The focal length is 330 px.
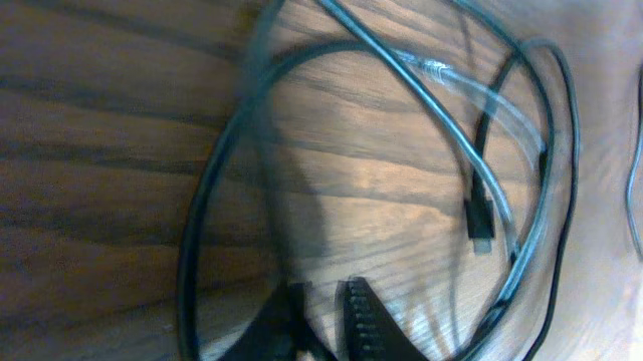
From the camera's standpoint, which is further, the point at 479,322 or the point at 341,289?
the point at 479,322

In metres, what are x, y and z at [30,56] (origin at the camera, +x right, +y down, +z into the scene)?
(-0.055, -0.023, 0.060)

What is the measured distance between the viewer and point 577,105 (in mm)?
258

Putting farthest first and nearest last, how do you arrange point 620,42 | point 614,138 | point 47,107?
point 614,138, point 620,42, point 47,107

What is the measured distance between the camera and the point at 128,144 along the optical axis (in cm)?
7.1

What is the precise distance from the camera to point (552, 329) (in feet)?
0.94

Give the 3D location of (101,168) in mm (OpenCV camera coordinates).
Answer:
(-47, -3, 69)

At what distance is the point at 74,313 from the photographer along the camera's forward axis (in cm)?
6.9

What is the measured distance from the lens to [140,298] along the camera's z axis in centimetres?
7.6

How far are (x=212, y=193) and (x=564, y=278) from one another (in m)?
0.33

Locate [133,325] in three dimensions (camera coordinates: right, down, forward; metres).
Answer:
(-0.045, 0.034, 0.076)

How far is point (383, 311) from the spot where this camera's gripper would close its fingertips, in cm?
2.6

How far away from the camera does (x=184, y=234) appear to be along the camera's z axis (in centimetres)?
8.1

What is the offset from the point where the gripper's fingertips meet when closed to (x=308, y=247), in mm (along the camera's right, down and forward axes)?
(-4, -12, 11)

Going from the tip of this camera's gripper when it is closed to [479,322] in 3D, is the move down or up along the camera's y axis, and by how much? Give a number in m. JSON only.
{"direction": "down", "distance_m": 0.050}

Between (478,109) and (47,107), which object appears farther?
(478,109)

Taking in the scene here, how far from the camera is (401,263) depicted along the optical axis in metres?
0.14

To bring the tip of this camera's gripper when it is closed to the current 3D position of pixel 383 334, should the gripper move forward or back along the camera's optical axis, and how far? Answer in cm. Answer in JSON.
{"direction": "back", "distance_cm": 3.2}

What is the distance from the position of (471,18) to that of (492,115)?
51 millimetres

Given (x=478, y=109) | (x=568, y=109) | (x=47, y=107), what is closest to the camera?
(x=47, y=107)

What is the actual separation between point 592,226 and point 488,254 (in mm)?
226

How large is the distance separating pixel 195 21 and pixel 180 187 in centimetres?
4.0

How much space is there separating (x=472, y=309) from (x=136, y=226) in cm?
17.9

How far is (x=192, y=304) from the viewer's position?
8.4cm

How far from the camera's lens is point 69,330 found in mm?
69

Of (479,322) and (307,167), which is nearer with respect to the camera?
(307,167)

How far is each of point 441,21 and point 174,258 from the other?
0.441 feet
